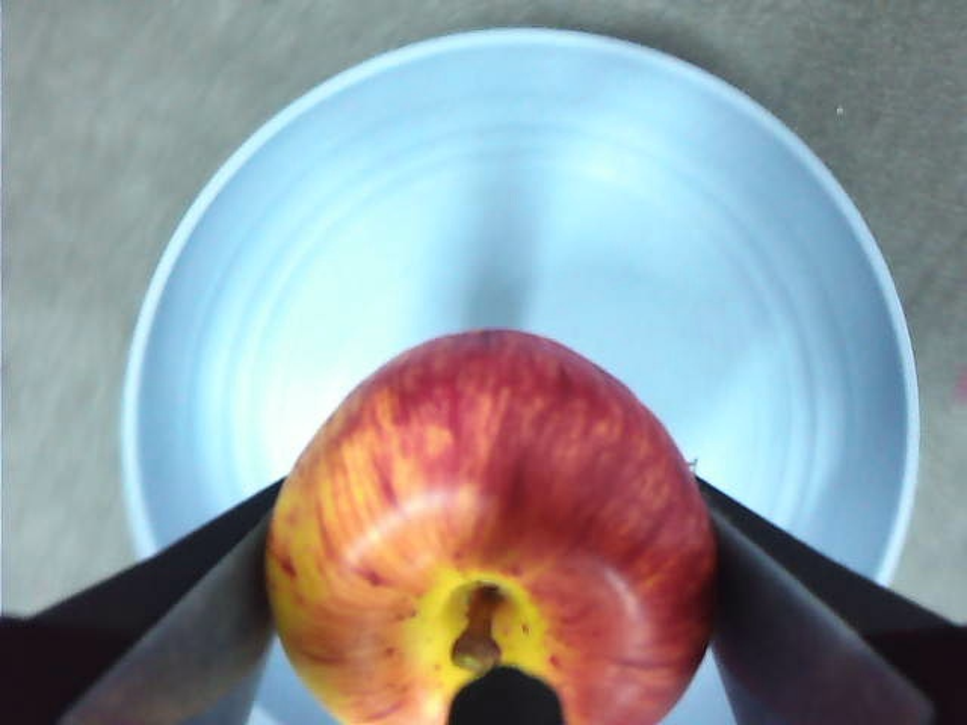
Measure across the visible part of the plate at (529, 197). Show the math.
Physical size ≈ 18.8 cm
Edges: (150, 287), (902, 312)
Size in the image = √((902 - 150)² + (312 - 287)²) = 752 px
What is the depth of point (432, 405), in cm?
9.0
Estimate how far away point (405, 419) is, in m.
0.090
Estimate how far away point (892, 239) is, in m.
0.198
